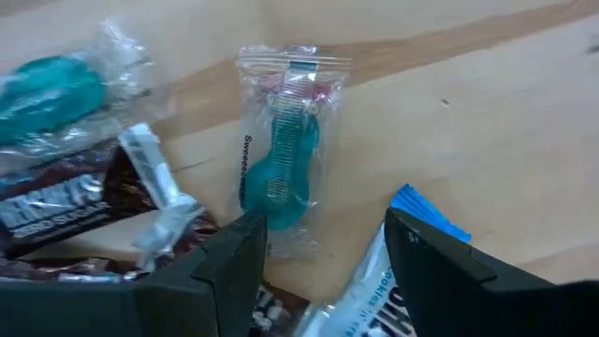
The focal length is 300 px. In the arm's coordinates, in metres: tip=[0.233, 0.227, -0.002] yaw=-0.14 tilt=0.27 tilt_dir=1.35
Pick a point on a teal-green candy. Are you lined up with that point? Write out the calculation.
Teal-green candy: pixel (54, 89)
Spot straight below the gripper: (326, 217)
Error right in the picture ≈ -0.092 m
Error up in the picture ≈ 0.048 m
Picture right, in the arm's axes = (cos(yaw), sin(yaw)) = (cos(-0.14), sin(-0.14)) = (0.990, -0.140)
Picture up, in the arm's axes = (-sin(yaw), cos(yaw)) = (0.140, 0.990)
Move = error right · picture right + error up · picture up = -0.092 · (0.990, -0.140) + 0.048 · (0.140, 0.990) = (-0.084, 0.060) m
New position = tip + move = (0.233, 0.227) + (-0.084, 0.060) = (0.149, 0.287) m
Distance to move = √((-0.084)² + 0.060²) = 0.103 m
Lined up (within 0.02 m)? 0.103 ≥ 0.02, so no
